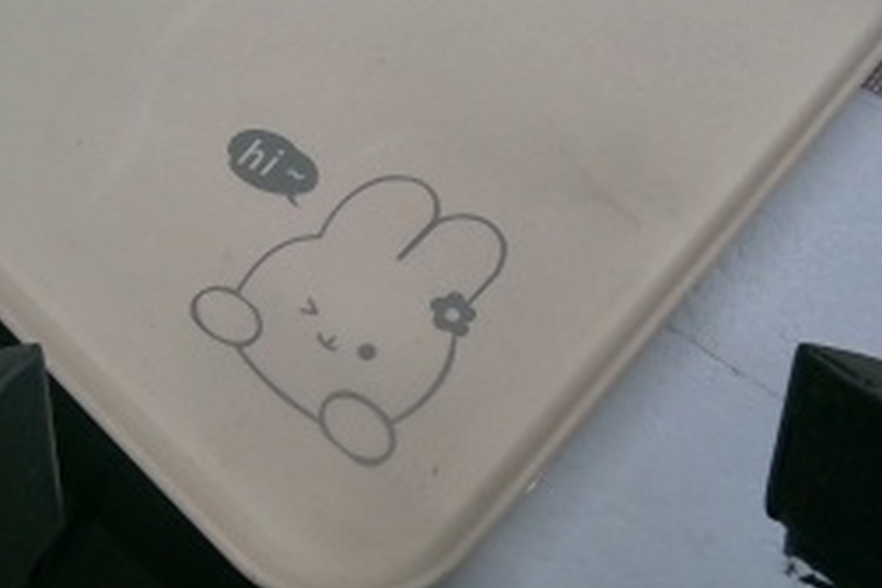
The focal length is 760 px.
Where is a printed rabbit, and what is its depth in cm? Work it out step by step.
Pixel: (355, 320)
Edges: (276, 395), (439, 212)
Span in the image = √((439 - 276)² + (395 - 212)²) = 245 px
Real span ≈ 6.7 cm
Distance from the camera = focal length × real span / span in the image = 760 × 6.7 / 245 = 20.8 cm
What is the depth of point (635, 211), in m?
0.20
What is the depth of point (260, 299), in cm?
20.4
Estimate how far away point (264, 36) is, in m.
0.25
